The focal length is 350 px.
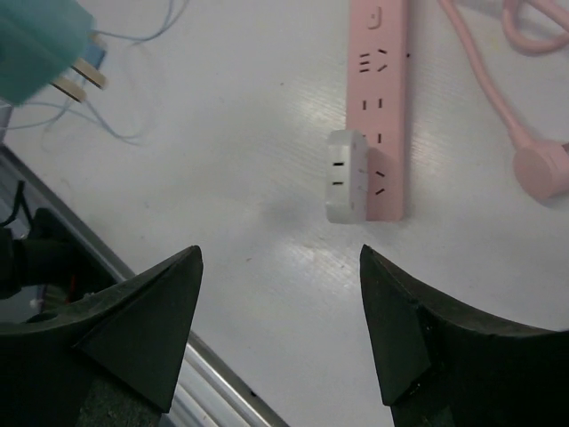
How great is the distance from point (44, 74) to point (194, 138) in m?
0.297

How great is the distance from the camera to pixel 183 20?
42.2 centimetres

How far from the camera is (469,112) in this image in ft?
0.885

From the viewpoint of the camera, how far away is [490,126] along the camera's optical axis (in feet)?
0.862

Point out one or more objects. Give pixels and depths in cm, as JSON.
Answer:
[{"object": "pink power strip", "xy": [382, 107], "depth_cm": 27.6}]

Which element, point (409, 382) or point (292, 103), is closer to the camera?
point (409, 382)

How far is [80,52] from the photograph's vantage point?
0.367 ft

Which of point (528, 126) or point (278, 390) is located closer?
point (528, 126)

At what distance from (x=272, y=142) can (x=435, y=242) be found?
0.180 m

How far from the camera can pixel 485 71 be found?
26.1 centimetres

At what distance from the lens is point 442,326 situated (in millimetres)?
69

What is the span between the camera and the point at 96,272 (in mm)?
460

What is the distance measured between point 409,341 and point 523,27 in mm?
278

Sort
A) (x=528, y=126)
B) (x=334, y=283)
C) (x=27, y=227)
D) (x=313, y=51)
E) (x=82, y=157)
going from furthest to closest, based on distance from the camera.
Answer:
1. (x=27, y=227)
2. (x=82, y=157)
3. (x=313, y=51)
4. (x=334, y=283)
5. (x=528, y=126)

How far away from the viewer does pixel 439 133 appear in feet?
0.917

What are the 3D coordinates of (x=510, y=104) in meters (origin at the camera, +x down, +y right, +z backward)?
(-0.080, 0.163, -0.257)

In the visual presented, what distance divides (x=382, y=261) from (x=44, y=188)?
1.967 ft

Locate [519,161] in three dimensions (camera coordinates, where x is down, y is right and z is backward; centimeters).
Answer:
(-3.5, 15.8, -24.0)
